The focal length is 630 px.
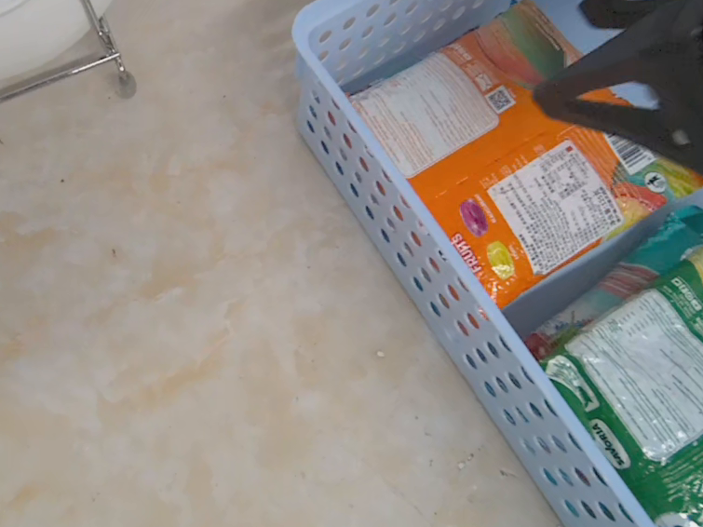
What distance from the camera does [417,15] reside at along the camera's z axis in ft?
1.212

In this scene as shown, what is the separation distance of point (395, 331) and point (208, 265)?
10.6 centimetres

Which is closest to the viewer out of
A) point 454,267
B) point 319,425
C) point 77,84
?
point 454,267

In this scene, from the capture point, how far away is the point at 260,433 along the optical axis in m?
0.327

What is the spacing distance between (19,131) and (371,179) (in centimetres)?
21.1

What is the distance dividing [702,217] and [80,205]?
0.331 m

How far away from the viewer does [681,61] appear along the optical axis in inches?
8.42

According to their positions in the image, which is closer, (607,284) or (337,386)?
(337,386)

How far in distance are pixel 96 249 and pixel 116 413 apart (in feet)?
0.283

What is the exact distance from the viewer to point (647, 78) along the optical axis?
0.226 m

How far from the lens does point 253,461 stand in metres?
0.322

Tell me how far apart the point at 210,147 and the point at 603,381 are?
224 mm

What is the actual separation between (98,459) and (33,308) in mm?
84

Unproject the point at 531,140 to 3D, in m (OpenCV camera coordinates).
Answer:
(0.086, -0.061, 0.358)

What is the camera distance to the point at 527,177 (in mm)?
352

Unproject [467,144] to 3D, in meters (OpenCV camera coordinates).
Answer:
(0.055, -0.058, 0.348)

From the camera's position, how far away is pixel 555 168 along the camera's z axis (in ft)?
1.173

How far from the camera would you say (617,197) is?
369mm

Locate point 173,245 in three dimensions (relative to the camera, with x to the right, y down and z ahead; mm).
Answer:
(-101, -9, 344)

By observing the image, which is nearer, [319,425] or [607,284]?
[319,425]

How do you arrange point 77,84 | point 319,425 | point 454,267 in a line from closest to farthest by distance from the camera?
point 454,267 → point 319,425 → point 77,84

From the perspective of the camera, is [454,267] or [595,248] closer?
[454,267]

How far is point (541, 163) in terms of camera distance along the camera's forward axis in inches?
14.01
